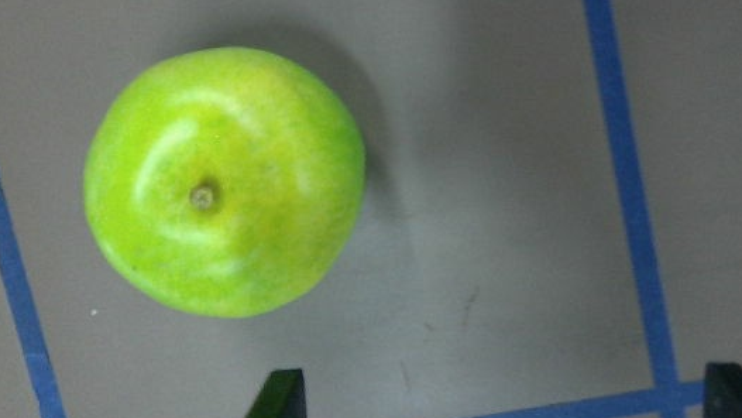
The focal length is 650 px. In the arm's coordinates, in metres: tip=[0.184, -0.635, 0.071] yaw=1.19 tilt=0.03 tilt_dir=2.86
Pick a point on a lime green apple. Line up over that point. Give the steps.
Lime green apple: at (224, 182)
Going straight down, the gripper lands at: (485, 282)
Gap right in the picture ≈ -0.077 m
Gap up in the picture ≈ 0.046 m
Picture right, in the arm's axes = (cos(yaw), sin(yaw)) = (cos(1.19), sin(1.19)) = (0.372, 0.928)
Picture up, in the arm's axes = (-sin(yaw), cos(yaw)) = (-0.928, 0.372)
Move = gap right × picture right + gap up × picture up = -0.077 × (0.372, 0.928) + 0.046 × (-0.928, 0.372) = (-0.071, -0.054) m
Target = tip + move = (0.184, -0.635) + (-0.071, -0.054) = (0.113, -0.689) m
Distance to move = √((-0.071)² + (-0.054)²) = 0.089 m
Lined up before the move (within 0.02 m)? 0.089 ≥ 0.02, so no
